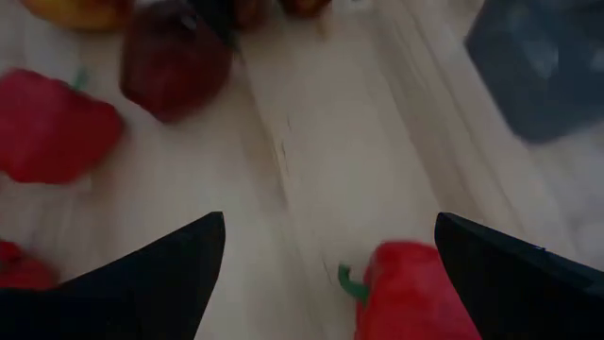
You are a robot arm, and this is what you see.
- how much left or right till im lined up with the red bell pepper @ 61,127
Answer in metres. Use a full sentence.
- For the fingers to line up with the red bell pepper @ 61,127, the hand should shift 0.167 m left.
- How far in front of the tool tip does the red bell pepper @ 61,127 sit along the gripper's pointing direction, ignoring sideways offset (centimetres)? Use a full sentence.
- To be level with the red bell pepper @ 61,127, the gripper must still advance 9.8 cm.
